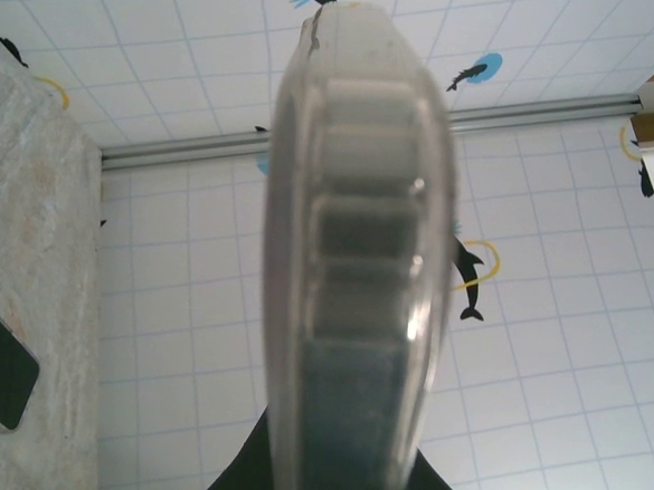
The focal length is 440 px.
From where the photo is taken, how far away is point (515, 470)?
25.62 inches

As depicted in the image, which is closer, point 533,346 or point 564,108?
point 533,346

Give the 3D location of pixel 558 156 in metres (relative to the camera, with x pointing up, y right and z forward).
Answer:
(0.160, 0.420, 0.794)

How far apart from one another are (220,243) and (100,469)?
373 mm

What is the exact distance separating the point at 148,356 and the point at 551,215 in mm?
709

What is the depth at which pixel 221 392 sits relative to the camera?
0.66 m

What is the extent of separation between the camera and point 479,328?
70.5 cm

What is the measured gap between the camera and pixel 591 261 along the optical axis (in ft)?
2.44

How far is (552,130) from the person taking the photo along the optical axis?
2.649 feet

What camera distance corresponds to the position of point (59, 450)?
47.8 cm

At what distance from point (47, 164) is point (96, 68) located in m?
0.14

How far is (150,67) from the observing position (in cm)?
56.4

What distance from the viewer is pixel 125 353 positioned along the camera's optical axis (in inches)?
26.29

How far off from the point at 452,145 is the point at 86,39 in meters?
0.56

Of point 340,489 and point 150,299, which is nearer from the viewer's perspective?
point 340,489

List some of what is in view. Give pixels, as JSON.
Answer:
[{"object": "clear case", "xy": [357, 255]}]

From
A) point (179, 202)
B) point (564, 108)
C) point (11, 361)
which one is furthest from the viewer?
point (564, 108)

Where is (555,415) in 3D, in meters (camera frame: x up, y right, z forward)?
(-0.264, 0.352, 0.674)
